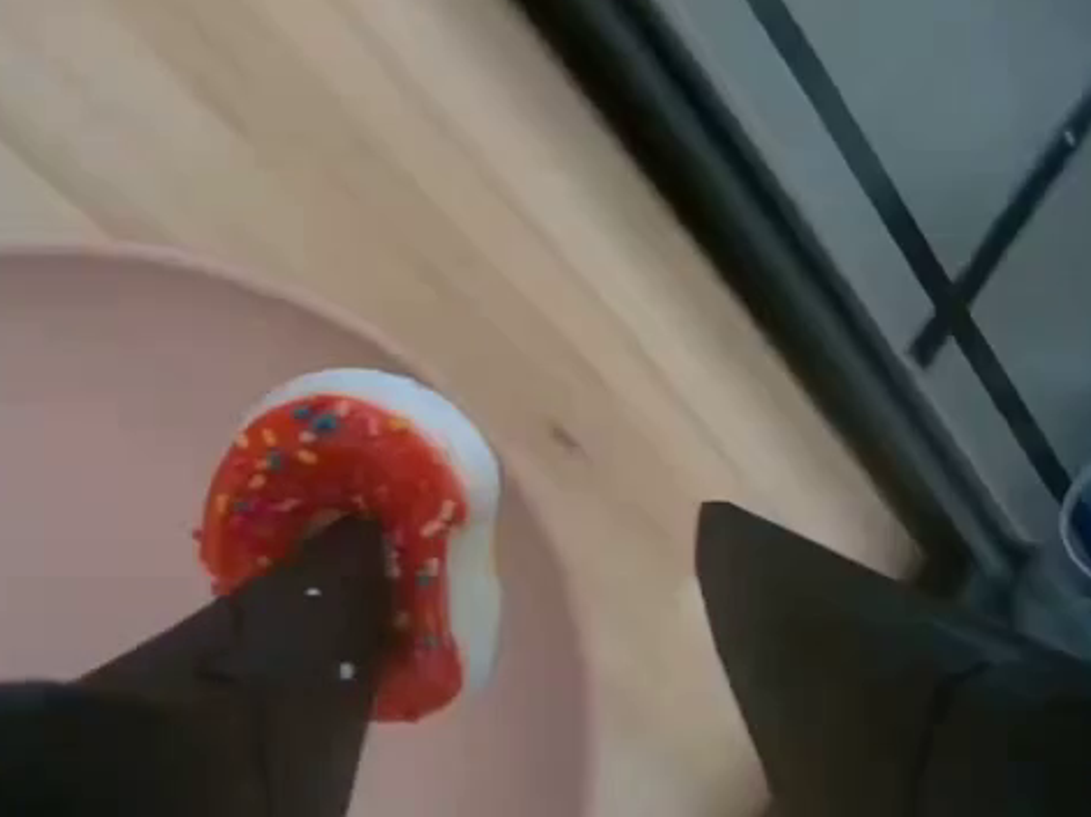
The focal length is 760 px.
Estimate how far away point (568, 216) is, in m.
0.184
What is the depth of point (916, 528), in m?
0.231
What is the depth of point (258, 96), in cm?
15.4
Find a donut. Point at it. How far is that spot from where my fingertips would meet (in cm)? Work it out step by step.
Where the fingertips would meet: at (558, 536), depth ~ 10.9 cm
Donut: at (353, 445), depth ~ 9.7 cm
Ahead = object depth - fingertip depth = 9.7 - 10.9 = -1.2 cm
Right of the fingertips ~ -2.7 cm
Down from the fingertips ~ -1.4 cm
Straight-line distance = sqrt(ahead**2 + right**2 + down**2) = sqrt((-1.2)**2 + (-2.7)**2 + (-1.4)**2) = 3.3 cm
